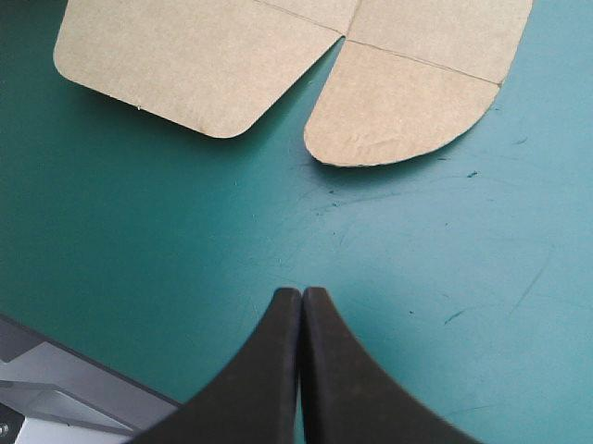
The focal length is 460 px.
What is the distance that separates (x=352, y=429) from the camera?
0.06 m

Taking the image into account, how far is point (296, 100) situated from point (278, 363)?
0.22 meters

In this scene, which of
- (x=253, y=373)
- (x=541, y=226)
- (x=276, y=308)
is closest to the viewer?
(x=253, y=373)

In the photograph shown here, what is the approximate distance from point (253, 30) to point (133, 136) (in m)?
0.10

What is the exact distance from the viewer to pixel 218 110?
0.916 feet

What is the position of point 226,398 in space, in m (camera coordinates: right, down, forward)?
(-0.011, 0.030, 0.071)

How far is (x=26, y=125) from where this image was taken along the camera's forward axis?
0.31m

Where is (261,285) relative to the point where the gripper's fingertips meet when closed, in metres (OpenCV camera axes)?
(-0.021, 0.017, 0.144)

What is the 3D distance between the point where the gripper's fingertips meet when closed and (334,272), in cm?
14.0

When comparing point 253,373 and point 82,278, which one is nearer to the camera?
point 253,373

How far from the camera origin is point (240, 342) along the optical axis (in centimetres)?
26.2

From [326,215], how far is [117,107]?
15.7 centimetres

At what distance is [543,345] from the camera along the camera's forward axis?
0.778ft

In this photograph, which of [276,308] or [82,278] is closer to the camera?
[276,308]

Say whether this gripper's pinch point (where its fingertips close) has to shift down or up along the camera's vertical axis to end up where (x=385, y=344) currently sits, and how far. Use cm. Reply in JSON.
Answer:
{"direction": "down", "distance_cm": 4.6}

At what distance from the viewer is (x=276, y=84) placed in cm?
28.1

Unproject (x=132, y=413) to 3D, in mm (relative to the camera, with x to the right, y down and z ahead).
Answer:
(-95, 124, 270)

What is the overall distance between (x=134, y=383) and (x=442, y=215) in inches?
7.91

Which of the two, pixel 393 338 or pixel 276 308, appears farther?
pixel 393 338

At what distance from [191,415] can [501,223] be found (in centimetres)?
22.7

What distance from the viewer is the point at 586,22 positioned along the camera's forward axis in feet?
0.87

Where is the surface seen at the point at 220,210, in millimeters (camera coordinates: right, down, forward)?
(-46, 6, 279)

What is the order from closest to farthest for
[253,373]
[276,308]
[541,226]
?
1. [253,373]
2. [276,308]
3. [541,226]

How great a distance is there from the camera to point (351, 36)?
28.3 centimetres

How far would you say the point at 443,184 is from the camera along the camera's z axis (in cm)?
26.1

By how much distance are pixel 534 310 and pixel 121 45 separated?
0.29 meters

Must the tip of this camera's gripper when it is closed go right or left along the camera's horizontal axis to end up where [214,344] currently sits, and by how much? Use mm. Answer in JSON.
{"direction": "left", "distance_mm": 48}
